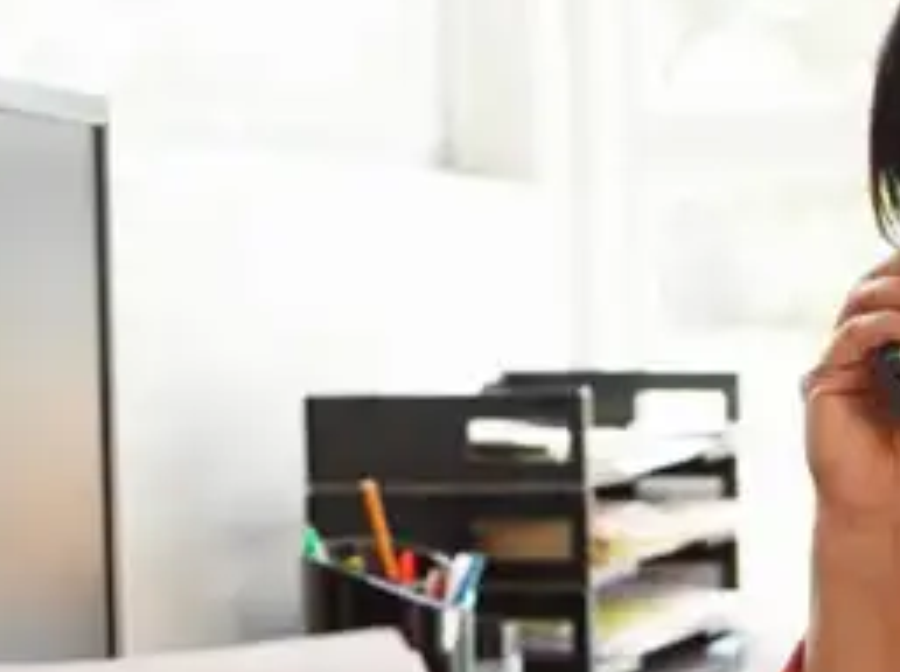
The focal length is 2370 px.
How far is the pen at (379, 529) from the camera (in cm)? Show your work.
Edge pixels: (366, 478), (393, 582)
Actual size across the view ~ 7.7 cm
Apparent size = sqrt((393 - 366)**2 + (582 - 478)**2) = 107 px
Distance = focal length * actual size / apparent size = 2370 * 7.7 / 107 = 170.6 cm
